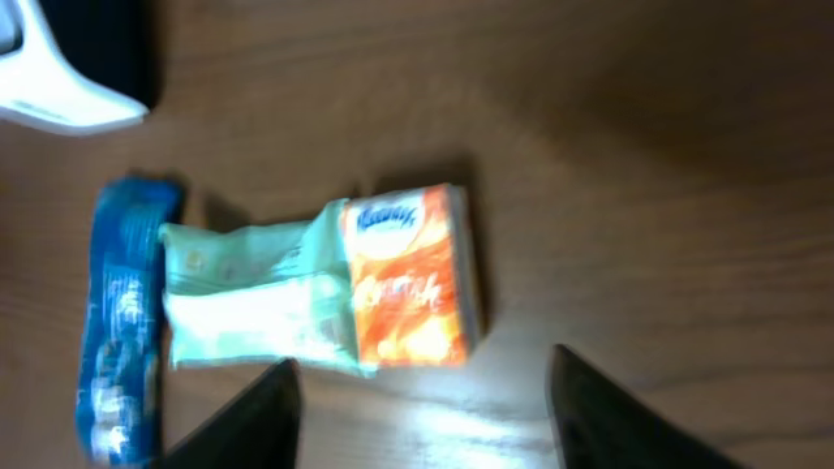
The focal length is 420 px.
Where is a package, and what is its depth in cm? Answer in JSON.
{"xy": [404, 227], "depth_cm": 17.5}
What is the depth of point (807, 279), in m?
0.150
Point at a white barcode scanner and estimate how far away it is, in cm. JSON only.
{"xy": [80, 90], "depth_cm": 23.5}
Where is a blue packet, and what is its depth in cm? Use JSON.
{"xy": [117, 416], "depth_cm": 26.6}
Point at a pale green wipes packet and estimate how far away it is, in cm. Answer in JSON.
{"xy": [256, 298], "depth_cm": 20.0}
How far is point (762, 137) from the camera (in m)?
0.153
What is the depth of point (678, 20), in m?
0.161
